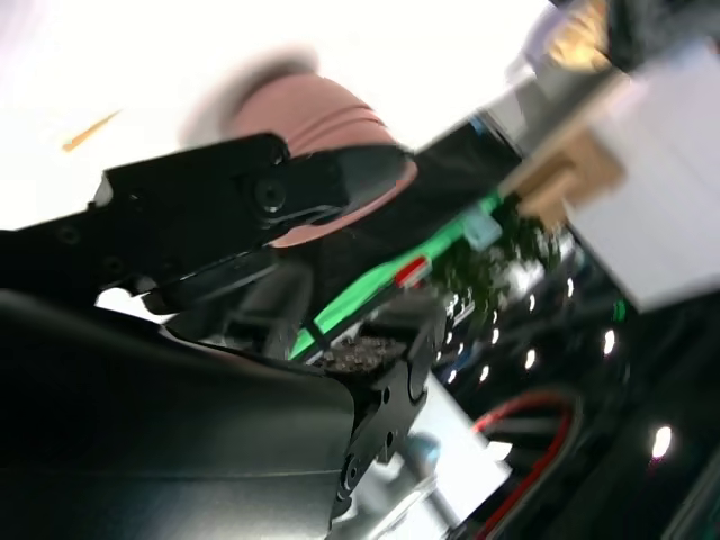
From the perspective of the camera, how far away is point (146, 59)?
0.23m

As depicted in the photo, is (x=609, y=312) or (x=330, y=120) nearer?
(x=330, y=120)

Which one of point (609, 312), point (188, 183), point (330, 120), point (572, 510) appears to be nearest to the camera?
point (188, 183)

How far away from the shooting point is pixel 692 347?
3670 mm

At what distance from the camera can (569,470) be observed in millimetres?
3996

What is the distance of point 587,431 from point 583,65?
167.43 inches

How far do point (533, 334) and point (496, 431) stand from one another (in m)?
1.19

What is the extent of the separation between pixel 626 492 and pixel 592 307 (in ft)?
6.68

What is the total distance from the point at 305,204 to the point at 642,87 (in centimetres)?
227.0

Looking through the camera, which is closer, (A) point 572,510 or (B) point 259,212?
(B) point 259,212

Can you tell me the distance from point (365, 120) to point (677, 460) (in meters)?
3.85

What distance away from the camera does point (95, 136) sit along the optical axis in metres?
0.25

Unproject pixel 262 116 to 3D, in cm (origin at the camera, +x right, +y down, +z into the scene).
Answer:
(-6.7, -10.4, 29.3)

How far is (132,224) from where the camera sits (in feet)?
0.24

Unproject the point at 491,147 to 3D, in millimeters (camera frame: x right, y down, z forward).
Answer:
(324, -318, 1124)

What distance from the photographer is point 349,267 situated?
0.96m

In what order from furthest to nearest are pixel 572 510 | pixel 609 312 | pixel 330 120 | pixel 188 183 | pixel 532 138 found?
pixel 609 312, pixel 572 510, pixel 532 138, pixel 330 120, pixel 188 183

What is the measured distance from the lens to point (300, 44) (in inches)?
12.18

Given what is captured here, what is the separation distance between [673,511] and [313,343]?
3.06 metres

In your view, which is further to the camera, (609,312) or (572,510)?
(609,312)

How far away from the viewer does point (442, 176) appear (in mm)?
1071

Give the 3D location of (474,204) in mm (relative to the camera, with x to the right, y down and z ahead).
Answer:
(271, -169, 1086)

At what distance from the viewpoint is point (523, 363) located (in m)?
5.06
